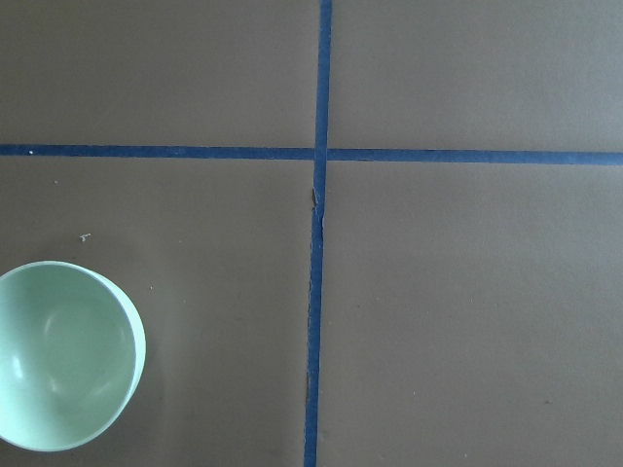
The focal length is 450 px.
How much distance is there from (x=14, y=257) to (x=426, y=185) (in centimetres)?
35.7

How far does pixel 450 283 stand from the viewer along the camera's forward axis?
0.36 m

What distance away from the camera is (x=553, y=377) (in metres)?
0.35

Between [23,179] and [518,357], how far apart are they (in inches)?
17.33

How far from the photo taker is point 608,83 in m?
0.36

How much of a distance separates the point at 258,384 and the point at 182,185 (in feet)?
0.58

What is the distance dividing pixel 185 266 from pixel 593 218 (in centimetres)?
33.4

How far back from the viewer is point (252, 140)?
14.93 inches

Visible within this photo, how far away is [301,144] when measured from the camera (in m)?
0.38

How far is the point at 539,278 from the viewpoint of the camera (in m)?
0.36

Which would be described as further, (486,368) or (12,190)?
(12,190)

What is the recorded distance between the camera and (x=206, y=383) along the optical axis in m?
0.37

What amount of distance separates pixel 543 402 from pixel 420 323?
11.3 centimetres

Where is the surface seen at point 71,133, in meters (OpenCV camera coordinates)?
(-0.209, -0.085, 0.389)

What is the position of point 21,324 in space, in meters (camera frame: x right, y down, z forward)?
(-0.233, 0.074, 0.360)

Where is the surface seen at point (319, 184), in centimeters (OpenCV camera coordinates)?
(0.6, -4.0, 37.4)

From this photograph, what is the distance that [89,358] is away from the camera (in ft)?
1.22

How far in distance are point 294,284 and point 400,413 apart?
133 millimetres

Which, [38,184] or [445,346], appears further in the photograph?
[38,184]

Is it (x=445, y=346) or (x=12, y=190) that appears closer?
(x=445, y=346)

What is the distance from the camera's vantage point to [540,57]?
0.37 meters
